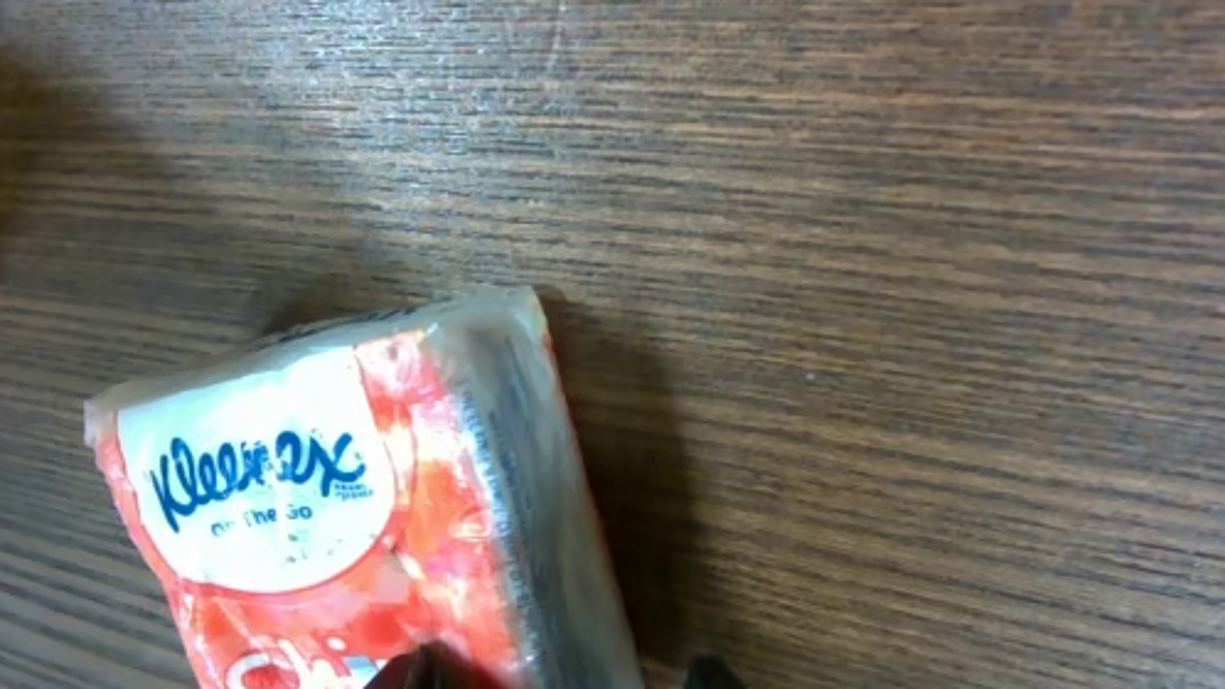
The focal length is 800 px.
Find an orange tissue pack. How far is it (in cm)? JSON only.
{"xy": [345, 466], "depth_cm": 8.8}
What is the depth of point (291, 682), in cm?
10.0
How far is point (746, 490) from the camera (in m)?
0.093
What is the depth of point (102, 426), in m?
0.097
